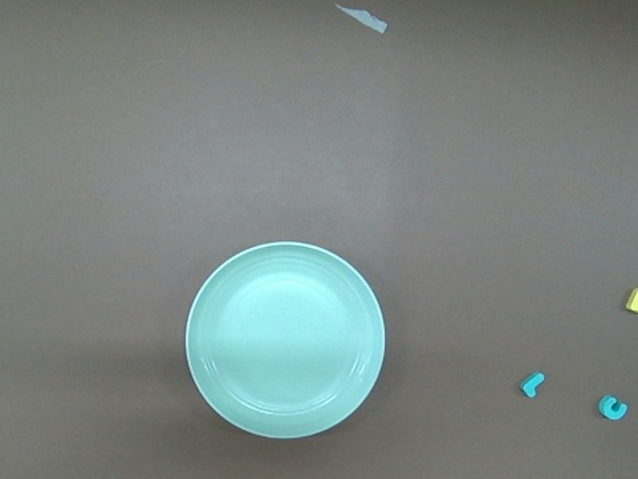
Looking at this photo, what's the depth of the green plate located at column 285, row 324? 53 centimeters.
For a 40 centimeters opening, is the green plate located at column 285, row 324 narrow enough? True or false? True.
